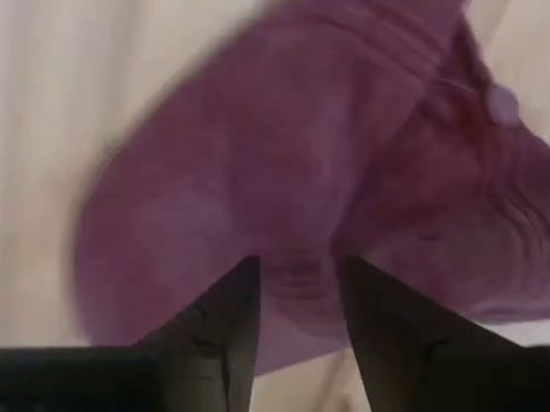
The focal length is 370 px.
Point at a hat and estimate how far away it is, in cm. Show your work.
Position in the image: (366, 172)
Endpoints: (78, 226), (537, 137)
Size in pixels = √((537 - 78)² + (226 - 137)²) = 468 px
True size ≈ 19.3 cm
Distance = focal length · true size / size in pixels = 370 · 19.3 / 468 = 15.3 cm
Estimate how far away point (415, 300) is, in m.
0.08
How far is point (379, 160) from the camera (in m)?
0.15
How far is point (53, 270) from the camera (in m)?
0.17
